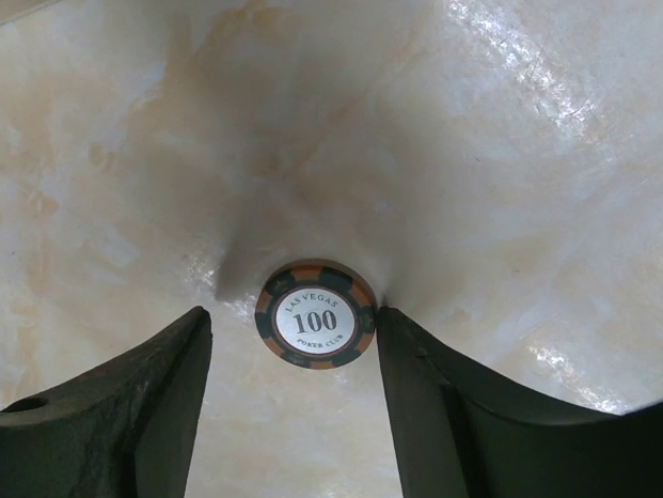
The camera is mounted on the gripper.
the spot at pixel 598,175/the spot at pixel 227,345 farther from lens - The spot at pixel 227,345.
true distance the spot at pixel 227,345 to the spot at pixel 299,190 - 6.5 centimetres.
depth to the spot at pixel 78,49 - 12.3 centimetres.
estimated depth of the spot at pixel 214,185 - 13.7 centimetres.
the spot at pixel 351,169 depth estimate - 13.2 centimetres.
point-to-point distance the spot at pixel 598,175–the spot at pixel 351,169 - 6.6 centimetres.
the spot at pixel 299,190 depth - 13.6 centimetres.
